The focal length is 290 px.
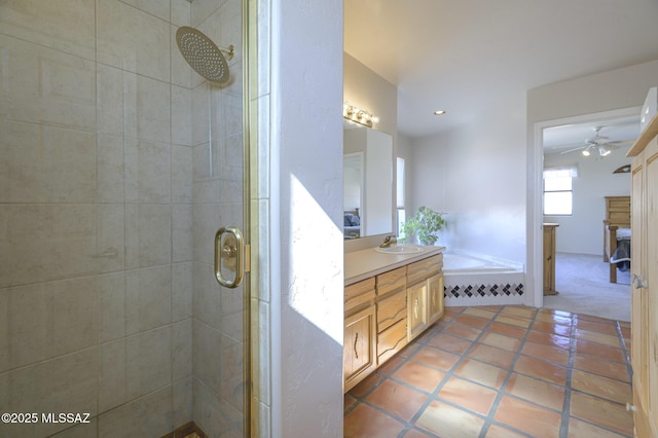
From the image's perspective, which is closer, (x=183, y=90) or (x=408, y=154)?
(x=183, y=90)

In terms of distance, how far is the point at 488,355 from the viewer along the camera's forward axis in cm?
230

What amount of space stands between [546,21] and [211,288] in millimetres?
2938

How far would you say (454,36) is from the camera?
7.70 feet

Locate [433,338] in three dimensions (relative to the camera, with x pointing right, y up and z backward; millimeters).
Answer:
(946, -1086, -2602)

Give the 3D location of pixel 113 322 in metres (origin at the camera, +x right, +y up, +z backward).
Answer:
(-0.94, -0.45, -1.26)

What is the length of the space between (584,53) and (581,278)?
3.71m

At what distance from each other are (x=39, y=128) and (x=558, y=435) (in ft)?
8.88

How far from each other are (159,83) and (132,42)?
18 centimetres

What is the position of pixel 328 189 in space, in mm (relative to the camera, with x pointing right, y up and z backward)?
(-2, 105, -1026)

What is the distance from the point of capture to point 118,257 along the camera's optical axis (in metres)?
1.27

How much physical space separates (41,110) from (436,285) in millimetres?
3004

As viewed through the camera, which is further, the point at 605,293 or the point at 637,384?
the point at 605,293

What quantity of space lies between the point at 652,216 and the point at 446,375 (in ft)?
5.29

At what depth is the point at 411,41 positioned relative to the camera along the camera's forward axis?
241 cm

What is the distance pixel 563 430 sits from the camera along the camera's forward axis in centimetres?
151

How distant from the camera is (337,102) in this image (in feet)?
3.48

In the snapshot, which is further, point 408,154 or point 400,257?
point 408,154

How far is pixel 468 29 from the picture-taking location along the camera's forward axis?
2256mm

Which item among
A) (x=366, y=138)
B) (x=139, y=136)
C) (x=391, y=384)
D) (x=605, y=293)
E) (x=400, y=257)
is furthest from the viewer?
(x=605, y=293)

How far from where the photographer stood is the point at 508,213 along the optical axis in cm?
379

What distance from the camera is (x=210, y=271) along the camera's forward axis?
1.18m

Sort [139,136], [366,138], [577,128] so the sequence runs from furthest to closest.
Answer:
1. [577,128]
2. [366,138]
3. [139,136]
